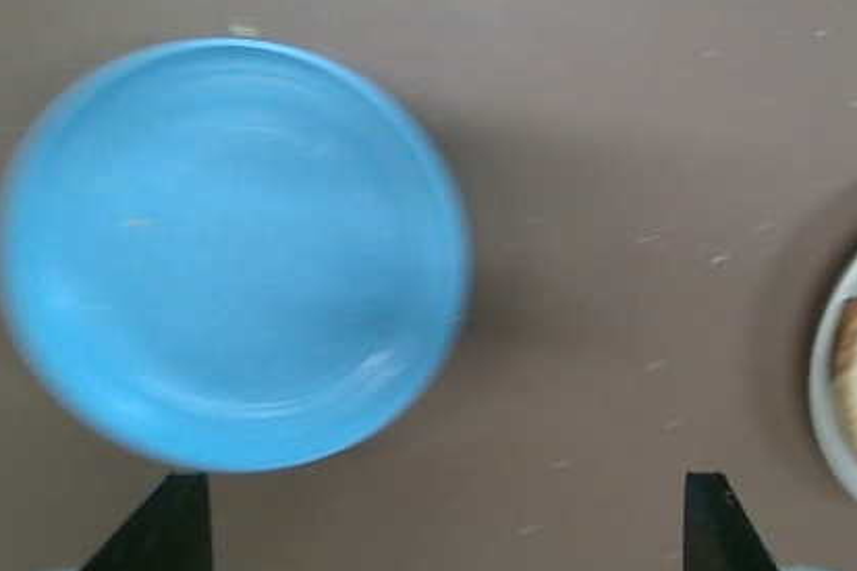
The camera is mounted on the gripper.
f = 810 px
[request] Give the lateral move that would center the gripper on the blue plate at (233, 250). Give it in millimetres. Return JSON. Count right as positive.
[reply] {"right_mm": -113}
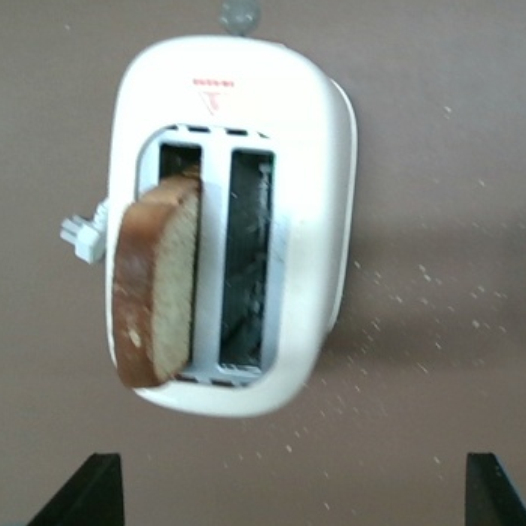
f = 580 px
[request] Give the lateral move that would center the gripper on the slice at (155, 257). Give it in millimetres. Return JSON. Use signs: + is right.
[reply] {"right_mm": -72}
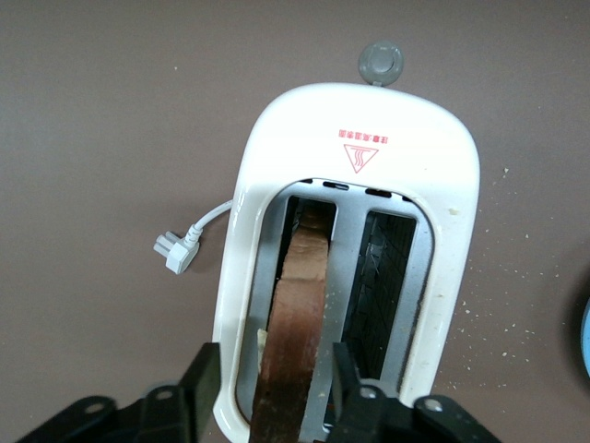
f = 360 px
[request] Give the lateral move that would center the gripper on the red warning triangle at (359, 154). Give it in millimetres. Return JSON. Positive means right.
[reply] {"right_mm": 40}
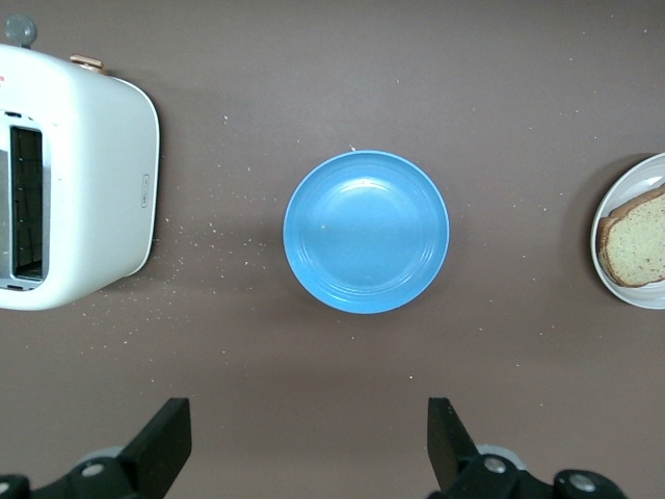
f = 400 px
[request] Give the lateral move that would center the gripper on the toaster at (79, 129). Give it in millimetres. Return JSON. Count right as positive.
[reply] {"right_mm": -200}
